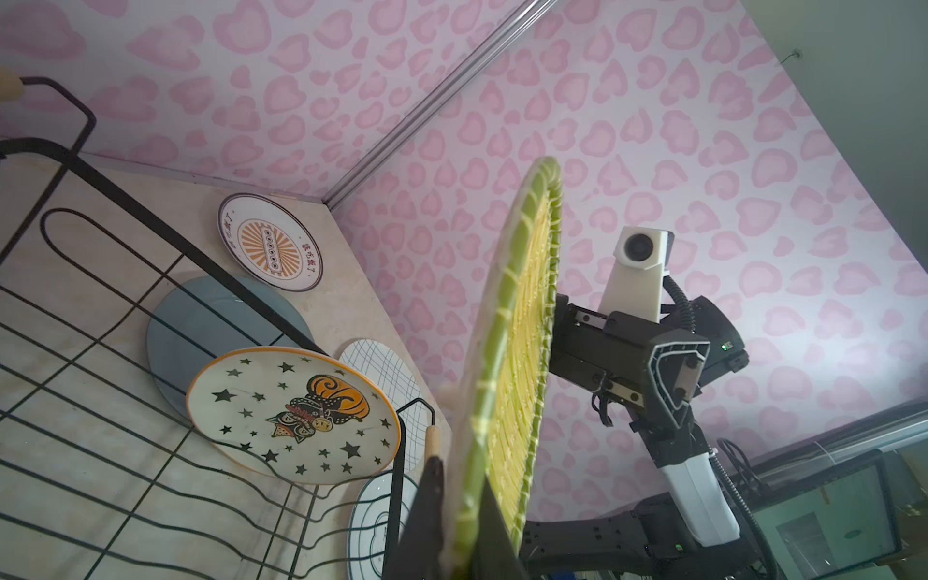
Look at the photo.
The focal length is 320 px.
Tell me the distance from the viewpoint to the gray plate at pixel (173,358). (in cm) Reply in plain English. Approximately 38.1 centimetres.
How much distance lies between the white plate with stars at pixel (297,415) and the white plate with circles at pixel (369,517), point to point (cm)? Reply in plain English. The distance is about 23.3 centimetres.
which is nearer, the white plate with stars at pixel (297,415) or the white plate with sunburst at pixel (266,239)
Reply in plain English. The white plate with stars sits closer.
